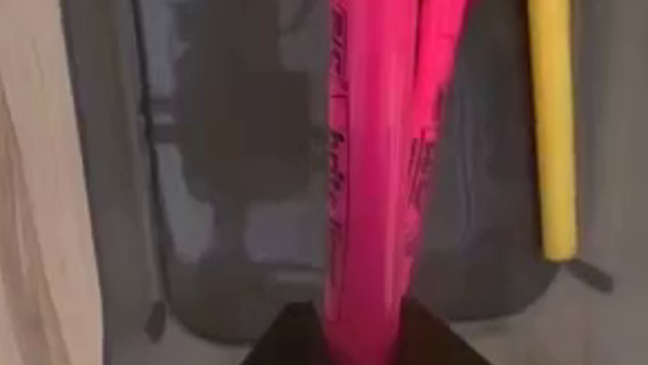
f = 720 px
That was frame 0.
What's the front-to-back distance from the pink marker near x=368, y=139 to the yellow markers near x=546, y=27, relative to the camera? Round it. The yellow markers near x=546, y=27 is farther from the camera than the pink marker near x=368, y=139 by 12 centimetres.
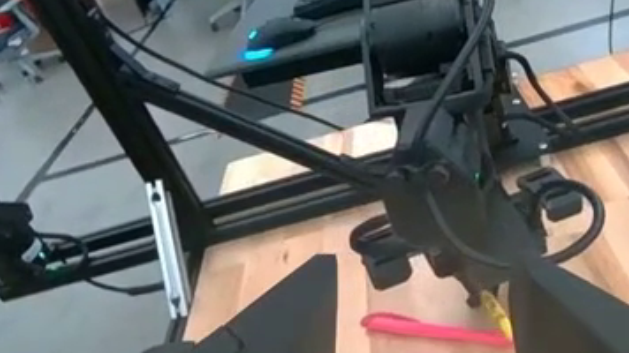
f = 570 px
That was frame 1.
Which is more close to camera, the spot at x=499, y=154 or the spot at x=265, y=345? Looking at the spot at x=499, y=154 and the spot at x=265, y=345, the camera sits closer to the spot at x=265, y=345.
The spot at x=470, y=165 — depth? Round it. Relative to the camera, the spot at x=470, y=165 sits at a depth of 35 centimetres.
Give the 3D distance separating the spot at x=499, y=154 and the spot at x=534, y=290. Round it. Taking depth into account, the spot at x=499, y=154 and the spot at x=534, y=290 are 57 centimetres apart.
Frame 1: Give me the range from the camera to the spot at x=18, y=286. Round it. The estimated depth of the spot at x=18, y=286 from the camera is 76 centimetres.
